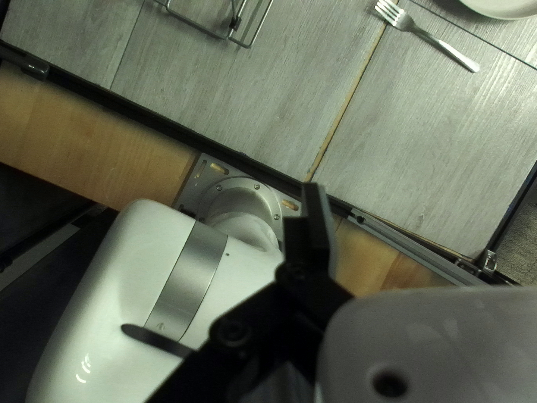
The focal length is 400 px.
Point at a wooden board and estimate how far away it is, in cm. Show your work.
Pixel: (445, 129)
Edges: (357, 90), (523, 180)
Size in the image = sqrt((523 - 357)^2 + (180 - 90)^2) = 189 px
Real size ≈ 30.0 cm
Distance = focal length * real size / size in the image = 400 * 30.0 / 189 = 63.5 cm
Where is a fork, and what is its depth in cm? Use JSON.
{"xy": [398, 20], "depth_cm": 56.2}
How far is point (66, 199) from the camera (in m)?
0.891
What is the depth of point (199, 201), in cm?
60.4
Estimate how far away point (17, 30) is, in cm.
54.2
